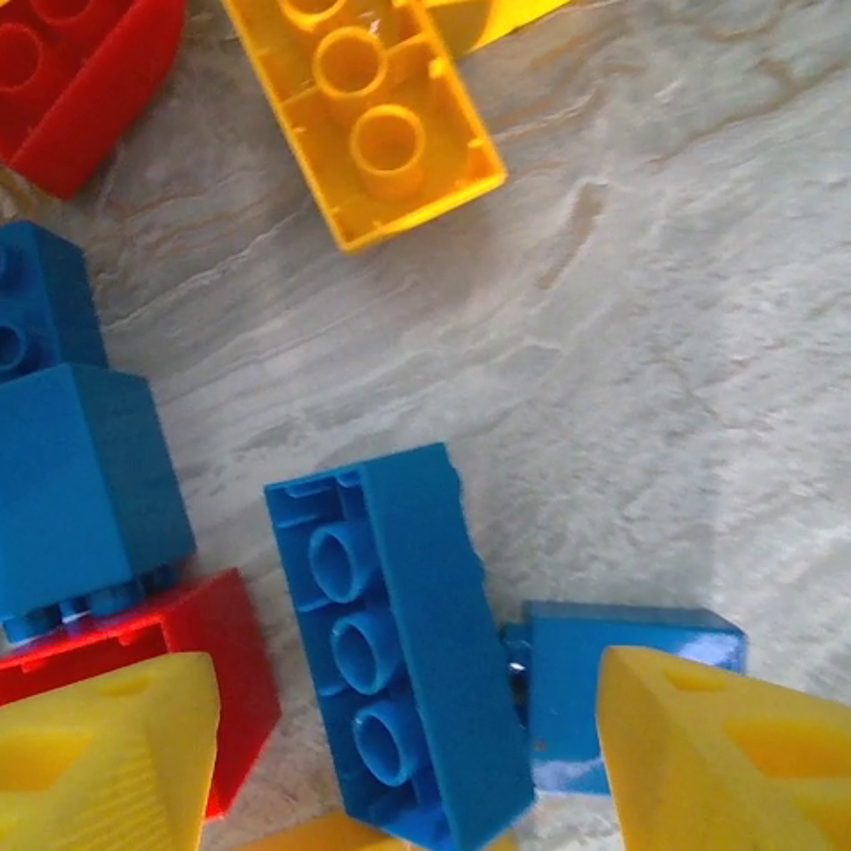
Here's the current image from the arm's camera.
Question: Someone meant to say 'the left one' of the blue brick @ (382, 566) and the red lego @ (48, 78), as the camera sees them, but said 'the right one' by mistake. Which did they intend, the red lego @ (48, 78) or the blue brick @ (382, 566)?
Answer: the red lego

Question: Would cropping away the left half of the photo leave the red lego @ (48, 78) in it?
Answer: no

